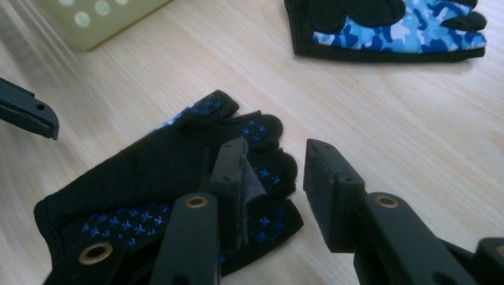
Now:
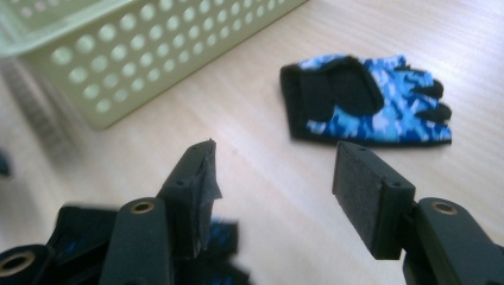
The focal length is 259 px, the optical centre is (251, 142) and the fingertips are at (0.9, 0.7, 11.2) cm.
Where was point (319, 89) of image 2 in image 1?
out of view
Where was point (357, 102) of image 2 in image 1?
[372, 12]
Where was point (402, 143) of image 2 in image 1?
[425, 53]
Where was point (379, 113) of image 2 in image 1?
[399, 22]
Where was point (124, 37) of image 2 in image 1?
out of view
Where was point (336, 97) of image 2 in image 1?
[349, 8]
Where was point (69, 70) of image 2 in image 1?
out of view
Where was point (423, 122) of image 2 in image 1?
[452, 32]
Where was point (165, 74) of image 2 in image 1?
out of view
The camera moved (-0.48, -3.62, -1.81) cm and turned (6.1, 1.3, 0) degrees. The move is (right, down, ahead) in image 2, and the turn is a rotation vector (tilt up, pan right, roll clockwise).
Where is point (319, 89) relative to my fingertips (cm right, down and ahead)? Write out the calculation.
Match in image 1: out of view, so can't triangulate
Estimated depth ≈ 19.6 cm
Right of the camera = (x - centre x) × depth / focal length = (319 - 251) × 19.6 / 259 = 5.1 cm
Down from the camera = (y - centre y) × depth / focal length = (89 - 142) × 19.6 / 259 = -4.0 cm
From the fingertips = (right, down, depth) - fingertips = (5.1, -4.0, 19.6) - (0.9, 0.7, 11.2) = (4.2, -4.7, 8.4) cm
Between the fingers? no
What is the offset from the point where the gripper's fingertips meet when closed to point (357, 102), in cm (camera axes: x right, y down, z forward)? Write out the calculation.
Match in image 1: (372, 12)
Lens distortion: small
Corrected for the turn = (372, 12) rotated by (-6.1, -1.3, 0) degrees = (360, 46)
Shift in y = 46 - 102 = -56 px
Pixels from centre = 46 - 142 = -96 px
Depth = (focal length × move down - pixels from centre × move ahead) / shift = (259 × (-3.62) - (-96) × (-1.81)) / (-56) = (-937.58 - 173.76) / (-56) = -1111.34 / (-56) = 19.8 cm
Right of the camera = (x - centre x) × depth / focal length = (357 - 251) × 19.8 / 259 = 8.1 cm
Down from the camera = (y - centre y) × depth / focal length = (102 - 142) × 19.8 / 259 = -3.1 cm
From the fingertips = (right, down, depth) - fingertips = (8.1, -3.1, 19.8) - (0.9, 0.7, 11.2) = (7.2, -3.8, 8.6) cm
Between the fingers? no
